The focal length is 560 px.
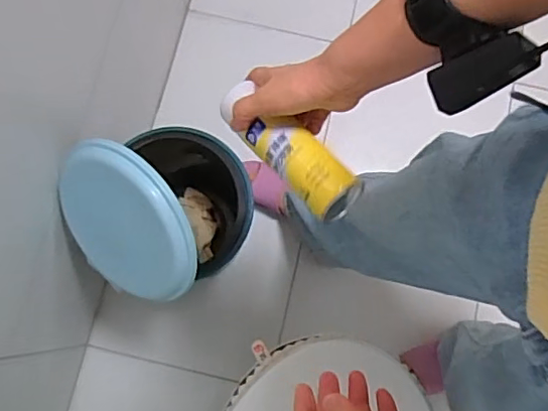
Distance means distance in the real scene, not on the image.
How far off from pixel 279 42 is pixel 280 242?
1.734 ft

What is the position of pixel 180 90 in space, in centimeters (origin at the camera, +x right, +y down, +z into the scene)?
(-23.0, -28.4, 139.1)

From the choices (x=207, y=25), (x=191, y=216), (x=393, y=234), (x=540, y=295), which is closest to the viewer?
(x=540, y=295)

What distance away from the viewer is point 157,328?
1180 millimetres

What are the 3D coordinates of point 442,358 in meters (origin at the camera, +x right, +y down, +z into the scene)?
(0.320, 0.289, 1.068)

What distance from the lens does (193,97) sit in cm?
140.8

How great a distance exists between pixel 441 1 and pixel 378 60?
7.7 cm

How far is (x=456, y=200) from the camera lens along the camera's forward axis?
517mm

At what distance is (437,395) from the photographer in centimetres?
117.8

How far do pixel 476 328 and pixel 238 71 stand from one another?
831mm

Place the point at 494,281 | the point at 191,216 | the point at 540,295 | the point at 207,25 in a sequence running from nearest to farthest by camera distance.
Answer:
the point at 540,295 < the point at 494,281 < the point at 191,216 < the point at 207,25

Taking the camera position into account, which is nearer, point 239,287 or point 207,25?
point 239,287

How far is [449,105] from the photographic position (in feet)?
1.32

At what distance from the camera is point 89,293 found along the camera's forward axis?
3.847 ft

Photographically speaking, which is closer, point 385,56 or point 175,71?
point 385,56

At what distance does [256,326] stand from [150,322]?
222 millimetres

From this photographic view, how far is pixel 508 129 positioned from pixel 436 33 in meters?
0.16

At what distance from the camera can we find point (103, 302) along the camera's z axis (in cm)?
117.8

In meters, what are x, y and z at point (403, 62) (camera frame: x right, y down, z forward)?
(0.101, -0.111, 0.440)

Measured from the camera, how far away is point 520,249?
391 millimetres

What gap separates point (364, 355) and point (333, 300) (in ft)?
1.43

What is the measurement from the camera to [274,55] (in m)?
1.44

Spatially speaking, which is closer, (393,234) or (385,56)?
(385,56)
